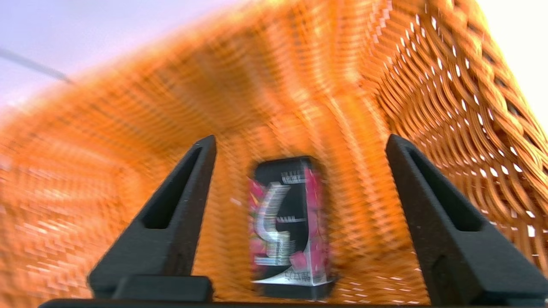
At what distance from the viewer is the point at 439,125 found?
0.158 meters

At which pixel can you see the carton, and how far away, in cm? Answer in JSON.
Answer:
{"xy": [291, 222], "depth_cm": 16.4}

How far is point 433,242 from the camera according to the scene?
8.7cm

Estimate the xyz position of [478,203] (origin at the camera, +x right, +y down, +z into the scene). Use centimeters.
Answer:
(10.4, 2.4, 14.3)

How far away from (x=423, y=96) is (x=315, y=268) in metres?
0.119

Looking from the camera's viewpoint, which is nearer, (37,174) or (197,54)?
(197,54)

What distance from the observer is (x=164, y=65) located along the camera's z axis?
0.157 meters

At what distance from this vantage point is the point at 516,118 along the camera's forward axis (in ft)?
0.378

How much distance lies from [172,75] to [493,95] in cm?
16.4

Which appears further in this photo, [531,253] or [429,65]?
[429,65]

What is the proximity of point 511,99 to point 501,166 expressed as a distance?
3.0 cm

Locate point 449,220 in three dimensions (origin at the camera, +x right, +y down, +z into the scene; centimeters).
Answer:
(5.1, 1.9, 8.2)

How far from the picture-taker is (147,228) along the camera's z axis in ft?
0.259

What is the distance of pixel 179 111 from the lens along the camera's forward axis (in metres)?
0.196

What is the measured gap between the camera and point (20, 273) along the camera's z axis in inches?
6.78

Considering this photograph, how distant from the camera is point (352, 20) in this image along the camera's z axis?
0.161 metres

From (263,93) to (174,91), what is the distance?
0.061m
